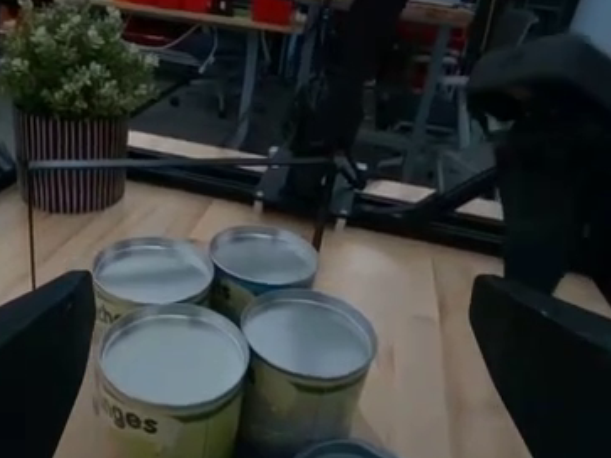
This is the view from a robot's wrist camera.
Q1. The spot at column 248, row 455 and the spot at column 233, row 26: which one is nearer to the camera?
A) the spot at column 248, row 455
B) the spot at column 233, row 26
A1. A

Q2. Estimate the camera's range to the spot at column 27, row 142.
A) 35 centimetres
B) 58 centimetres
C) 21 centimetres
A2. B

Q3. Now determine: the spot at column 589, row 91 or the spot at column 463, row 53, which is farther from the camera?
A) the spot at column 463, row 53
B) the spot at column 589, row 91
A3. A

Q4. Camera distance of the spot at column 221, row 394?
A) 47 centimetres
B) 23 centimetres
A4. B

